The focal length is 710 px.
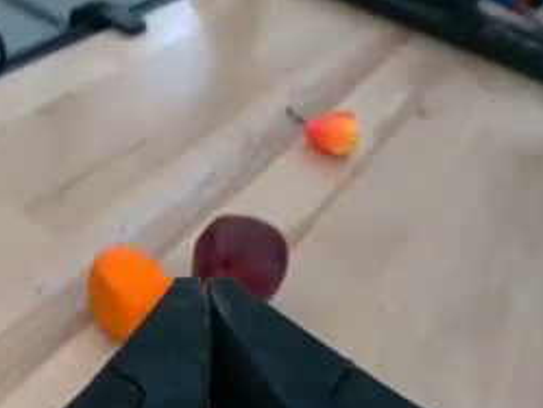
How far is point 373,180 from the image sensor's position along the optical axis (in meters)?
0.49

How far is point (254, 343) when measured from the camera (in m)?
0.08

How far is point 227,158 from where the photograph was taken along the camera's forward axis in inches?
18.07

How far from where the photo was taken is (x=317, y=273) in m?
0.40

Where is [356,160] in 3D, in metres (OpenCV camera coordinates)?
(0.054, -0.030, 0.498)

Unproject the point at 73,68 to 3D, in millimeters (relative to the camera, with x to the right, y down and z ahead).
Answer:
(-146, -99, 497)

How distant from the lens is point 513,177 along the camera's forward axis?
0.54 meters

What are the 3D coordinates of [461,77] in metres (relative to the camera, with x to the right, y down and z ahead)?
(0.160, -0.111, 0.655)

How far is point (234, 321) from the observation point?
88 millimetres

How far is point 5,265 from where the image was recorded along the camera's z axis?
1.094ft

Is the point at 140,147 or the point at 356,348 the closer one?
the point at 356,348

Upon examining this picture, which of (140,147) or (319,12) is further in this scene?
(319,12)

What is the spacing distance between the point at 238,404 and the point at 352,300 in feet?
1.02

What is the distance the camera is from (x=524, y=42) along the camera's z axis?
689 mm

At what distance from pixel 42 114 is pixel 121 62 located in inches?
4.01

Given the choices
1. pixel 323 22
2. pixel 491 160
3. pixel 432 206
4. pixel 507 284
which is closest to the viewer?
pixel 507 284

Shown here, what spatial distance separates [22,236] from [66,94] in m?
0.15

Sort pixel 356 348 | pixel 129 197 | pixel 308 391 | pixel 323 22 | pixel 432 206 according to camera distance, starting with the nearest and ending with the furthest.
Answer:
1. pixel 308 391
2. pixel 356 348
3. pixel 129 197
4. pixel 432 206
5. pixel 323 22

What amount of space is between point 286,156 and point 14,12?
2176 mm

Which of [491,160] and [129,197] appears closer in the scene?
[129,197]

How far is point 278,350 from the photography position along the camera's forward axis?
8.0 cm

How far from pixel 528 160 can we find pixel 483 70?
0.14 m
